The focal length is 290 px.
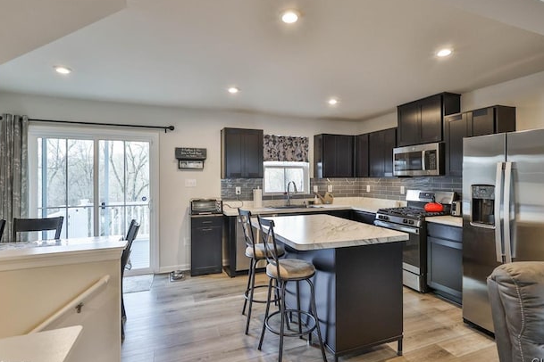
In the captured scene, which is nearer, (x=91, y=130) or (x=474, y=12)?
(x=474, y=12)

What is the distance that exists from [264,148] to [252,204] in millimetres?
992

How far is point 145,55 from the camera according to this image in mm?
2582

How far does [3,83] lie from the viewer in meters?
3.34

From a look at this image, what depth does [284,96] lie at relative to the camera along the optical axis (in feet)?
12.6

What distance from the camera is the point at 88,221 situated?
4089 millimetres

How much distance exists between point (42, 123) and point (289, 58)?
11.2 ft

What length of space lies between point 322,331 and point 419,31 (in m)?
2.42

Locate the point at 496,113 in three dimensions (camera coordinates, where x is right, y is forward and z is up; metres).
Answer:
(2.41, 3.02, 0.72)

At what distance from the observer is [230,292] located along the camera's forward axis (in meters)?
3.54

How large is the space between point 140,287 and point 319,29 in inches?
144

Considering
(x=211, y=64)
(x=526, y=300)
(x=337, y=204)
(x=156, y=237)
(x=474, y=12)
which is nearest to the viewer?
(x=526, y=300)

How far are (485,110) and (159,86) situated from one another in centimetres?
371

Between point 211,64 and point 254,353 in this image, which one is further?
point 211,64

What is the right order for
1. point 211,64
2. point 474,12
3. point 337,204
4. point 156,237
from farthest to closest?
point 337,204
point 156,237
point 211,64
point 474,12

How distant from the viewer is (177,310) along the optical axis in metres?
3.08

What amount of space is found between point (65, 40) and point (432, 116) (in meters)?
4.00

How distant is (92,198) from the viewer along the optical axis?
411cm

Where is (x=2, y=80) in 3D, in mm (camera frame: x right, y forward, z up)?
(-2994, 3248, 1115)

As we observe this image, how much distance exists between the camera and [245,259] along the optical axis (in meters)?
4.22

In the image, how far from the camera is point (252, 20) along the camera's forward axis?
6.57 ft

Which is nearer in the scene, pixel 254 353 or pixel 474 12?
pixel 474 12

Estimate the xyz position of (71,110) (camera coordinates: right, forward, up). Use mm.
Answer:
(-2742, 3988, 973)
